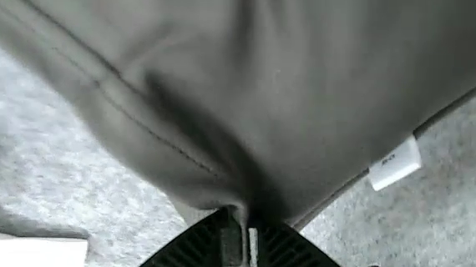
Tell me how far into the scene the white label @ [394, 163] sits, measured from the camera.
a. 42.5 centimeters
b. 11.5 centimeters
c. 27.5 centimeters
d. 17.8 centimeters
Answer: d
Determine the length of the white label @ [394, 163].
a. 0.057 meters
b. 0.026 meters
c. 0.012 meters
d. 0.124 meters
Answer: b
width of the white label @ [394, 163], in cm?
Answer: 1.3 centimeters.
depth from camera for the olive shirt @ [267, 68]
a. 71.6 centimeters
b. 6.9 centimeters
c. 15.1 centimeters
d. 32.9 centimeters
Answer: c
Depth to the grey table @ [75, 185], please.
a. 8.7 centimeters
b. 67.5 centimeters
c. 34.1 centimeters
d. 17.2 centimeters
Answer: d
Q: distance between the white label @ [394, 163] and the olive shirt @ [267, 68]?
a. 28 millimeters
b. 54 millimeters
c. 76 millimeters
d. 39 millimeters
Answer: c
